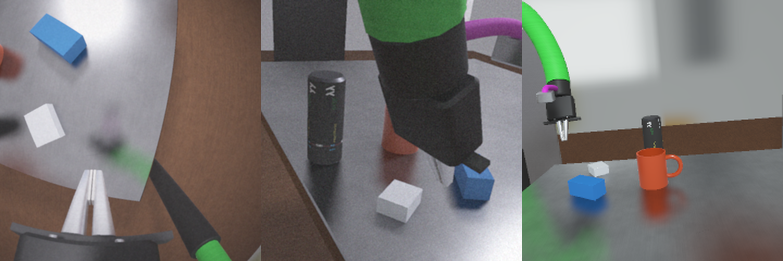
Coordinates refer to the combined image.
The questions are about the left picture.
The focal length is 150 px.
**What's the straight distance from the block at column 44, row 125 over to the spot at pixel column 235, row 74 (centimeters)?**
~151.2 centimeters

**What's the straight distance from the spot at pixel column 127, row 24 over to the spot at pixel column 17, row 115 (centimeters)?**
~22.4 centimeters

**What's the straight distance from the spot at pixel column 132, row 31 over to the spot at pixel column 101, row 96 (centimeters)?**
~11.2 centimeters

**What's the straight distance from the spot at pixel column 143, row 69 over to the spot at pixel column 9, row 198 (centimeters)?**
~158.8 centimeters

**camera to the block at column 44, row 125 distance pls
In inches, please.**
~6.6 inches

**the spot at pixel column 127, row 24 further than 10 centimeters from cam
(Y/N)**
Y

